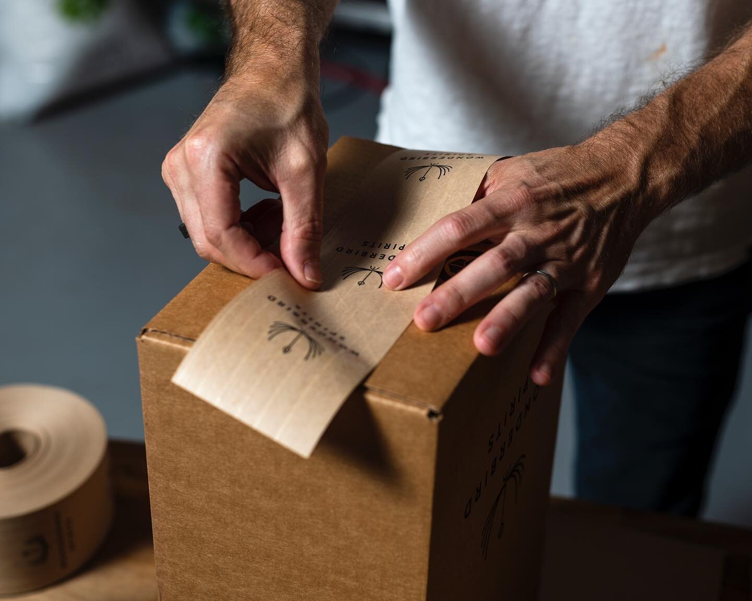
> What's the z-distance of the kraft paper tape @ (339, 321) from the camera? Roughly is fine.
about 63 centimetres
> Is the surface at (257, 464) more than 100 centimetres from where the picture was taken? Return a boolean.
false
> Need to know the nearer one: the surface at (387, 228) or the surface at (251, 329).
the surface at (251, 329)
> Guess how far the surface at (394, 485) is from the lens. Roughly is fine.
about 60 centimetres
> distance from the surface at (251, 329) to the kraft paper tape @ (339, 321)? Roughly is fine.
about 5 centimetres
